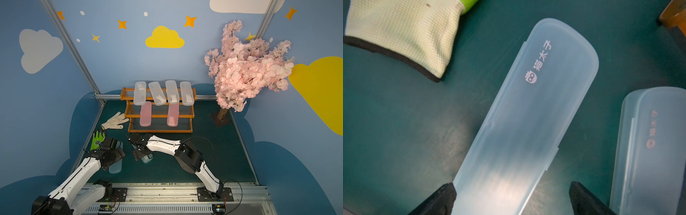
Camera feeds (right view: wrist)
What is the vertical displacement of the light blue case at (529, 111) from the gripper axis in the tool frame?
up 3.7 centimetres
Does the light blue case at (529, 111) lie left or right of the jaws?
right
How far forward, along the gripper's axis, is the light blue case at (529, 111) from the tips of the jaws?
about 4.8 centimetres
